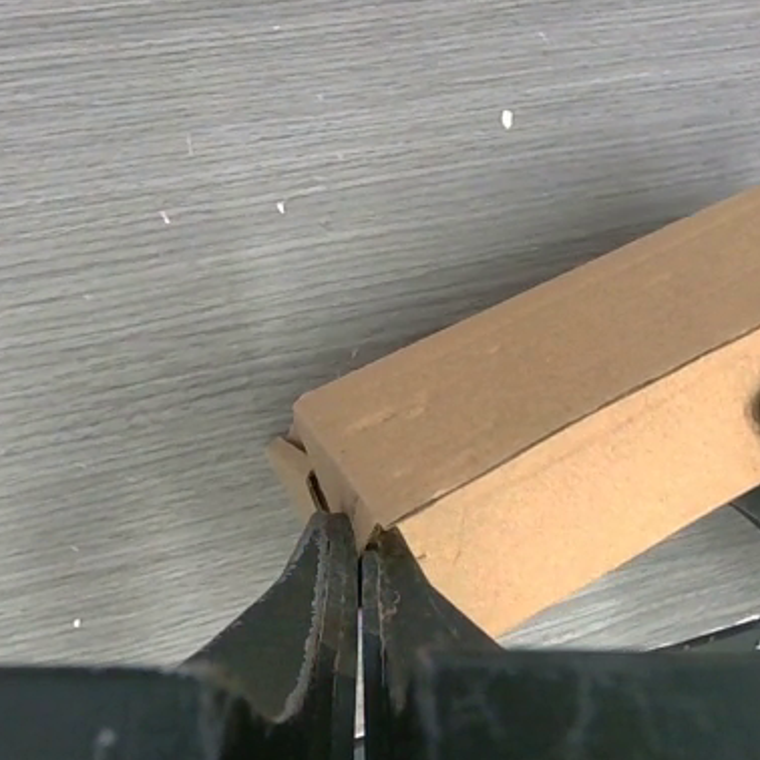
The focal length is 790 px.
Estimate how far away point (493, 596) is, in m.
0.169
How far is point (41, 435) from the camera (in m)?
0.232
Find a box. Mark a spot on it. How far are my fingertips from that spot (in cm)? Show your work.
Where the fingertips would meet: pixel (358, 543), depth ≈ 14.9 cm
Box: pixel (559, 431), depth ≈ 15.4 cm
Ahead = object depth − fingertip depth = 15.4 − 14.9 = 0.5 cm
Right of the fingertips ≈ 3.9 cm
Down from the fingertips ≈ -2.1 cm
Total distance = √(ahead² + right² + down²) = √(0.5² + 3.9² + (-2.1)²) = 4.5 cm
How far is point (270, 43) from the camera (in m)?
0.238
